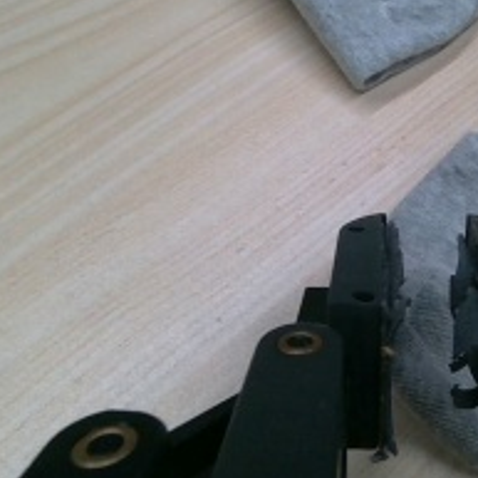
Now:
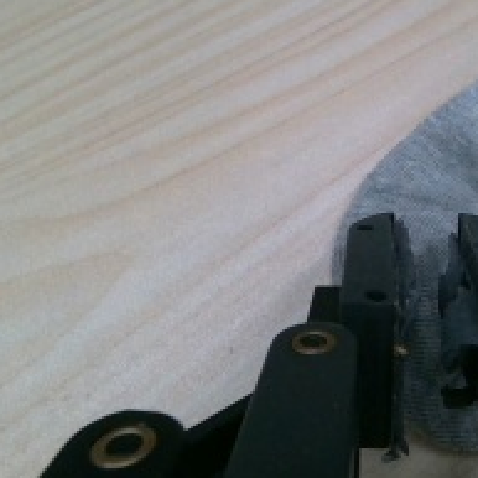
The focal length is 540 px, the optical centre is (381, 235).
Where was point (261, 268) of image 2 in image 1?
[69, 128]
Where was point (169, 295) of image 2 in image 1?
out of view
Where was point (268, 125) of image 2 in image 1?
[79, 36]
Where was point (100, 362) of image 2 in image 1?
out of view
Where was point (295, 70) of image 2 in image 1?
out of view
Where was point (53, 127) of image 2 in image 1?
out of view
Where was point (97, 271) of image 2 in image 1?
out of view
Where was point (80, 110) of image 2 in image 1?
out of view
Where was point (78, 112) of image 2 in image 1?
out of view
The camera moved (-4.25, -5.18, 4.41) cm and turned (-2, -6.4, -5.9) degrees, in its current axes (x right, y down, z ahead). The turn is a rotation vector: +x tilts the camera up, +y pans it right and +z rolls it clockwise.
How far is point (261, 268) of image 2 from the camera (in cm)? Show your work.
Same point in image 1: (69, 128)
Lens distortion: small
With the camera's turn undone = (69, 128) rotated by (2, 6.4, 5.9) degrees = (155, 87)
Disparity in y = 87 - 268 = -181 px
Pixels from centre = 87 - 235 = -148 px
Depth = (focal length * move down - pixels from centre * move ahead) / disparity = (540 * (-5.18) - (-148) * 4.41) / (-181) = (-2797.2 - (-652.68)) / (-181) = -2144.52 / (-181) = 11.8 cm
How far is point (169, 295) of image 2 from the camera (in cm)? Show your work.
Same point in image 1: out of view, so can't triangulate
Estimated depth ~ 11.4 cm
